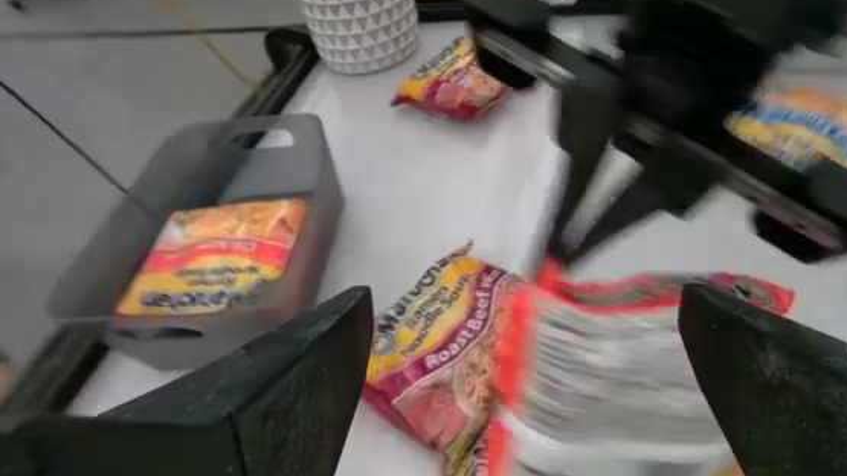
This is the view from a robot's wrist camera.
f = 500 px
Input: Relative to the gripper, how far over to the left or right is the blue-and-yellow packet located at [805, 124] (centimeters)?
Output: From here, 24.7 centimeters right.
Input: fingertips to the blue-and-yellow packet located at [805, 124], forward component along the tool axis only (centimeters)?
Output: 31.3 centimeters.
